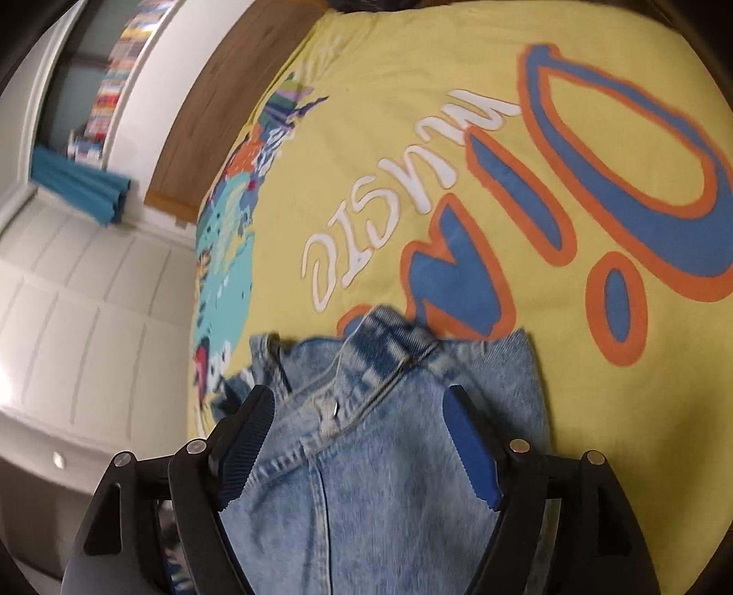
Input: Please compare pixel (270, 127) and pixel (490, 393) and say which is nearer to the camera.
Output: Pixel (490, 393).
Input: Estimate how far from the lens pixel (298, 467) is.
Output: 20.1 centimeters.
Input: which of pixel (214, 330) and pixel (520, 181) does the camera see from farther away
Output: Pixel (214, 330).
Input: Estimate how far from the lens pixel (227, 185) is.
Output: 99.8 centimeters.
Input: Looking at this photo, what's the depth of pixel (527, 208)?
Output: 13.6 centimeters.
